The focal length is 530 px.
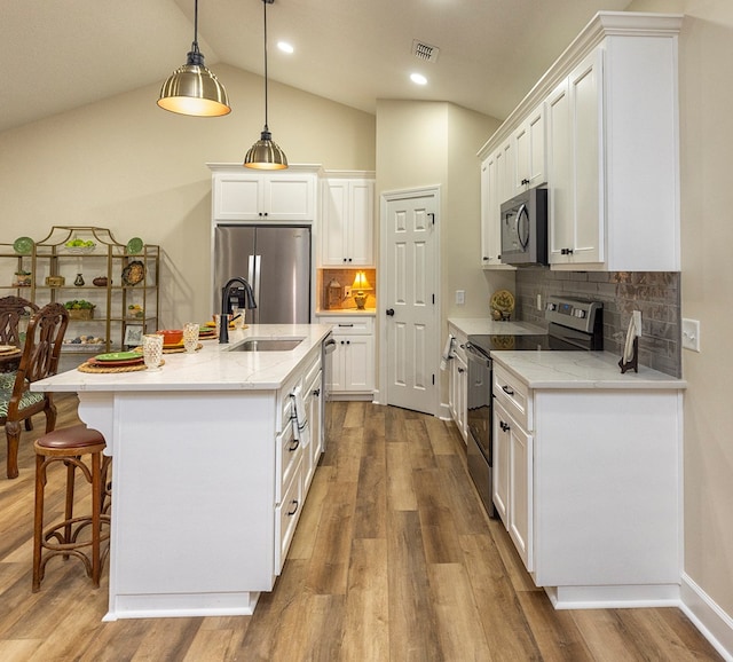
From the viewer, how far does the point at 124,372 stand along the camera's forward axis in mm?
2088

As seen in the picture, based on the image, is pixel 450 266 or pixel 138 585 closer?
pixel 138 585

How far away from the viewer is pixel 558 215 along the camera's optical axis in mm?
2701

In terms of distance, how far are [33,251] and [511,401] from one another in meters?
5.53

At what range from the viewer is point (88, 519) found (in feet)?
7.64

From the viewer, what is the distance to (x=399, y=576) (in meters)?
2.27

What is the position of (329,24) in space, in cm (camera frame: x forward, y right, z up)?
(419, -29, 240)

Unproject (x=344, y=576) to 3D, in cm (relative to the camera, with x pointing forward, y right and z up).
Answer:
(227, -9, -104)

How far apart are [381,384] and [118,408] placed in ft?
12.2

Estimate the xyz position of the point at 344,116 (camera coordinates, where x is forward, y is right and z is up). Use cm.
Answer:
(612, -26, 246)

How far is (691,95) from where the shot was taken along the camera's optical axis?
2014mm

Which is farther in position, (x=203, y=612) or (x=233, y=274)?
(x=233, y=274)

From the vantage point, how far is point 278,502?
2.04 m

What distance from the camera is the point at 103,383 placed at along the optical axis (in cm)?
194

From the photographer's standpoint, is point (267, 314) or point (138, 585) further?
point (267, 314)

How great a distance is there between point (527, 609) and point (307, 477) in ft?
4.24

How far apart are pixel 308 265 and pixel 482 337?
2390mm

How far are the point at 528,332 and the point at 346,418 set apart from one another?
1.96 meters

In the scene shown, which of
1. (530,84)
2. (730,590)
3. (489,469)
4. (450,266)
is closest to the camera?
(730,590)

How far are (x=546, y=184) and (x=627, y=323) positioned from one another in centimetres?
84

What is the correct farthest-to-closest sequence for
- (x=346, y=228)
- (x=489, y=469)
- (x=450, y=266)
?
(x=346, y=228) → (x=450, y=266) → (x=489, y=469)

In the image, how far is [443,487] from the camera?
3277mm

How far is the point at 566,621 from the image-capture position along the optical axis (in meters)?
1.97
